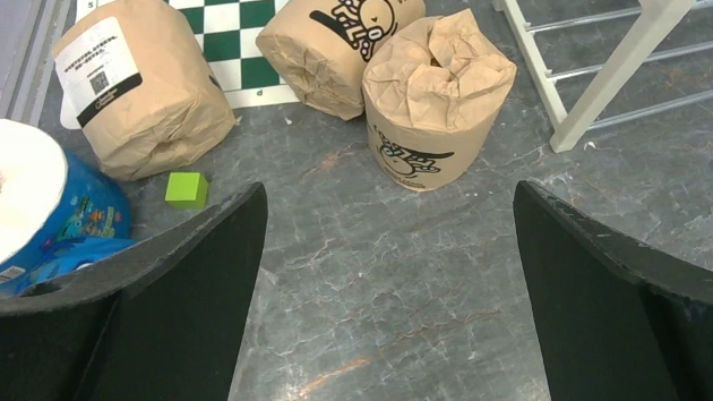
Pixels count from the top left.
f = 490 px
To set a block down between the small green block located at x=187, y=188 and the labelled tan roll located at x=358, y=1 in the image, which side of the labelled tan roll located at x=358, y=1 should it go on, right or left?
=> left
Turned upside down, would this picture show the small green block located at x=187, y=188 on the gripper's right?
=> yes
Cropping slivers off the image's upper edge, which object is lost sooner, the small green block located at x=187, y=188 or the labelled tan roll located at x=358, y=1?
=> the labelled tan roll
